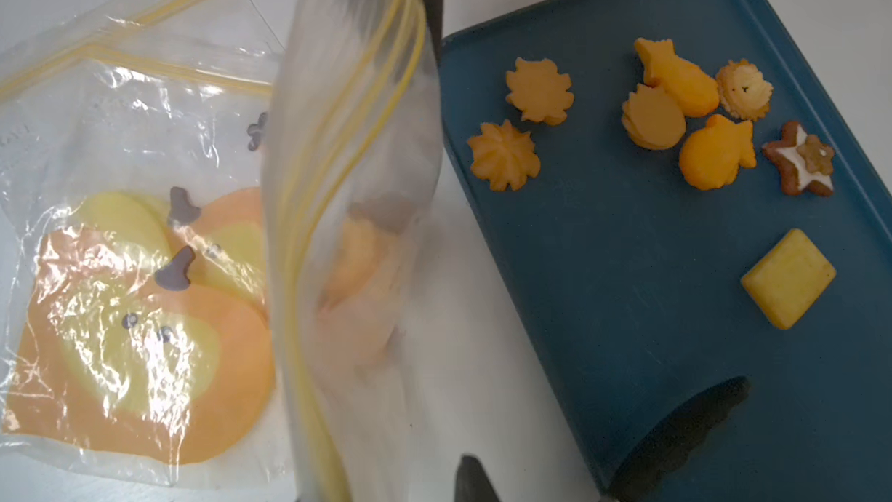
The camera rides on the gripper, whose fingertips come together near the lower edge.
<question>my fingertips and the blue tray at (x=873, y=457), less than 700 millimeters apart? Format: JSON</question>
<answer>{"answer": true}</answer>
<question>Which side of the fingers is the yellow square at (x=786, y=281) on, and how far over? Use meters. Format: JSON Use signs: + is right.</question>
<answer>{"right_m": 0.242}</answer>
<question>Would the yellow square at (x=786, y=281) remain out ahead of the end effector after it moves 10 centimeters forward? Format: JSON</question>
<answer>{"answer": true}</answer>
